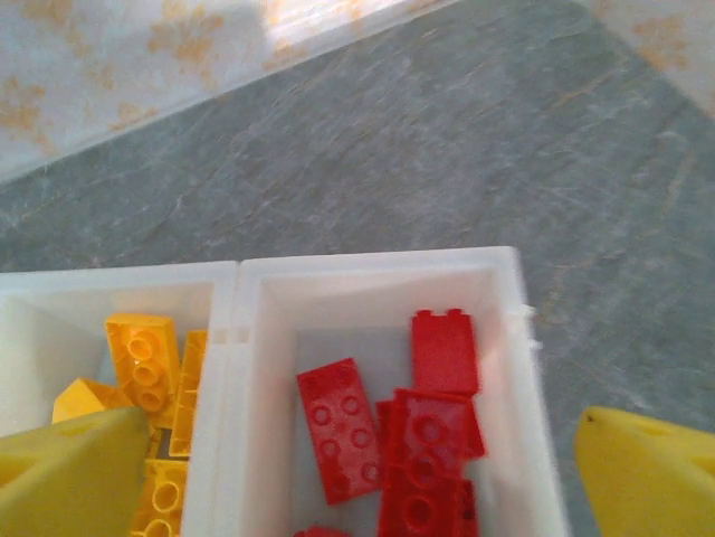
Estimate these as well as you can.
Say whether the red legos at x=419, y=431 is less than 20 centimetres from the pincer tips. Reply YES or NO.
YES
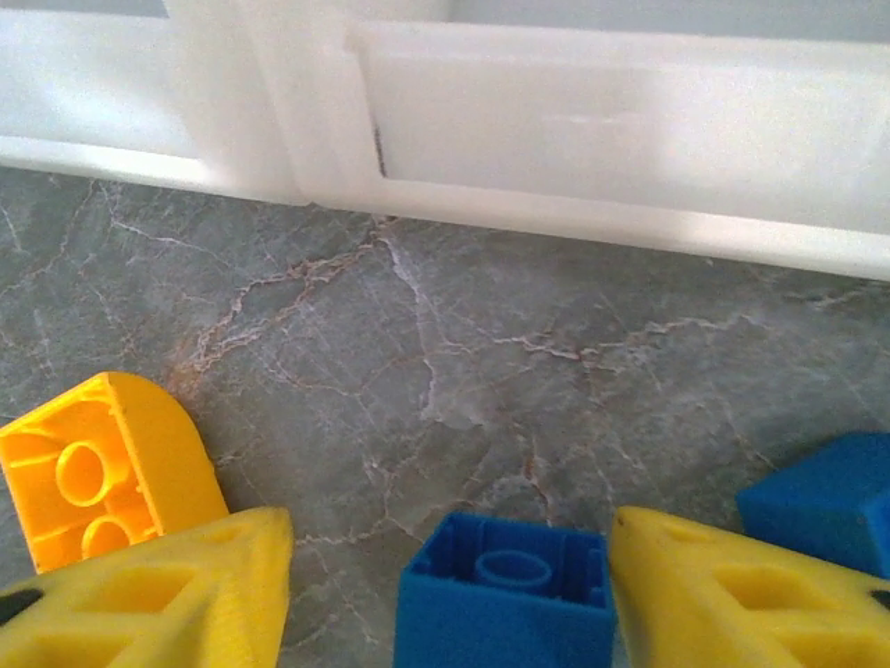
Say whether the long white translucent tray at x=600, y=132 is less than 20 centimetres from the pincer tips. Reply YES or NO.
YES
